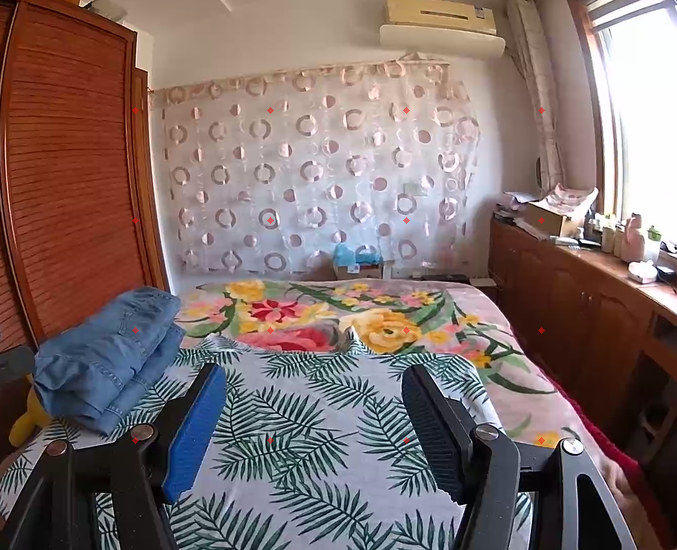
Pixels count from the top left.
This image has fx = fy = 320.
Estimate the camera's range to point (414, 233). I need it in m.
It's 2.2 m away.

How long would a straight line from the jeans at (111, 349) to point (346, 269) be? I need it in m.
Just about 1.8 m.

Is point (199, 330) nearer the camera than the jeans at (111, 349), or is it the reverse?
It's the jeans at (111, 349).

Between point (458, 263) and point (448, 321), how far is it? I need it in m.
approx 1.1 m

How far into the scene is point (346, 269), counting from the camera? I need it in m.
The depth is 2.1 m.

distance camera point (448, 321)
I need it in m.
Somewhere near 1.2 m.

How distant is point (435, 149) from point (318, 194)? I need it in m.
The distance is about 0.9 m.

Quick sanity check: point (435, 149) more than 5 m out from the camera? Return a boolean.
False

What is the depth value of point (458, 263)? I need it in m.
Point (458, 263) sits about 2.2 m away.

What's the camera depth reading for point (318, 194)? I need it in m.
That's 2.1 m.

